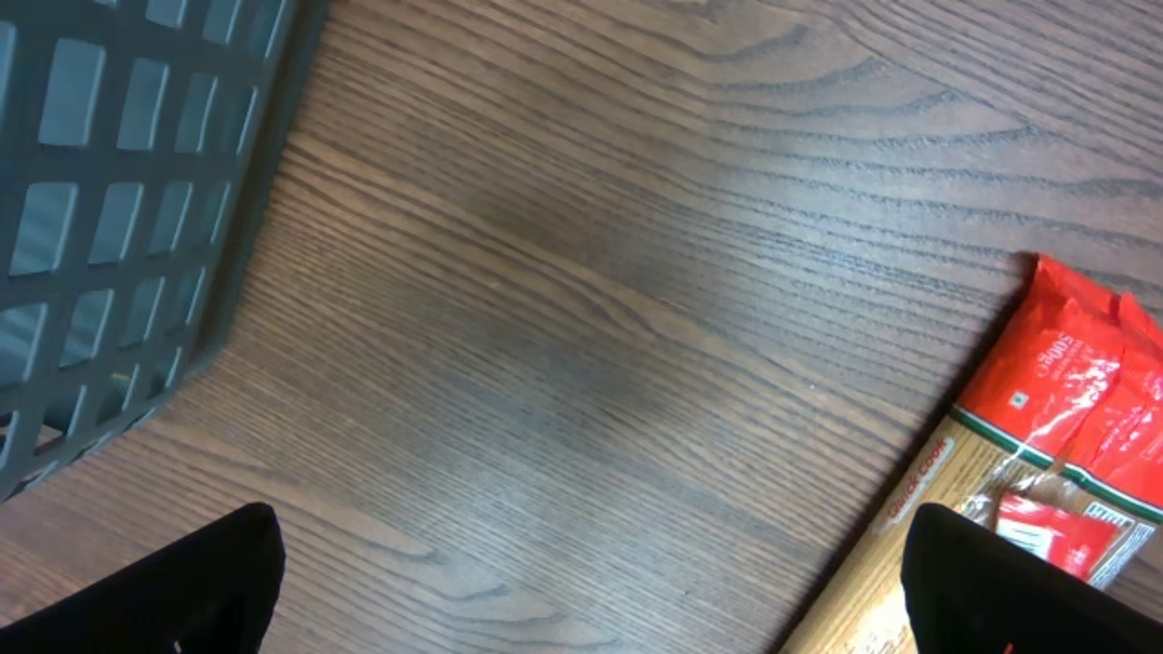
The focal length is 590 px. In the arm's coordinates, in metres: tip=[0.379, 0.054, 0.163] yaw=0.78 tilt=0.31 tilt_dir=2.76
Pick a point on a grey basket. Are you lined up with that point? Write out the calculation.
Grey basket: at (151, 84)
Where the gripper would land: (630, 337)
Error right in the image ≈ -0.132 m
Error up in the image ≈ 0.088 m
Image right, in the arm's axes = (cos(yaw), sin(yaw)) = (cos(0.78), sin(0.78)) = (0.711, 0.703)
Image up, in the arm's axes = (-sin(yaw), cos(yaw)) = (-0.703, 0.711)
Move = error right × image right + error up × image up = -0.132 × (0.711, 0.703) + 0.088 × (-0.703, 0.711) = (-0.156, -0.030) m
New position = tip + move = (0.379, 0.054) + (-0.156, -0.030) = (0.223, 0.024) m
Length of the move = √((-0.156)² + (-0.030)²) = 0.159 m
Lined up (within 0.02 m)? 0.159 ≥ 0.02, so no
